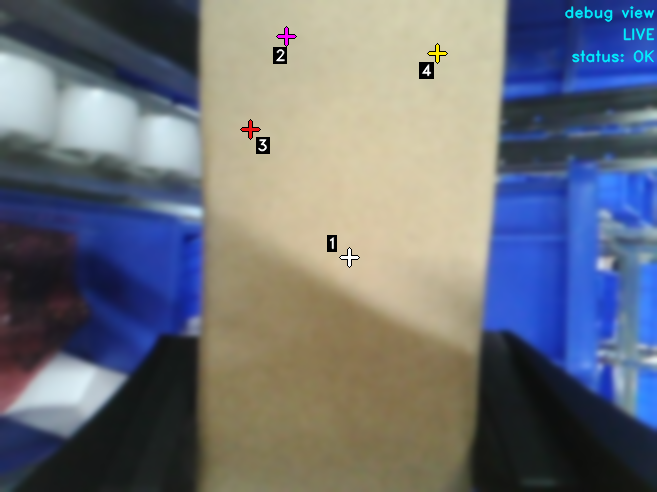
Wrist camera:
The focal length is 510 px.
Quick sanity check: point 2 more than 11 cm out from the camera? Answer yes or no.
no
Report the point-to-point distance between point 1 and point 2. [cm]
3.6
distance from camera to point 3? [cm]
7.8
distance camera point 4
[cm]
7.9
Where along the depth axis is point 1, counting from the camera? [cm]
8.1
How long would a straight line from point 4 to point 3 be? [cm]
3.1
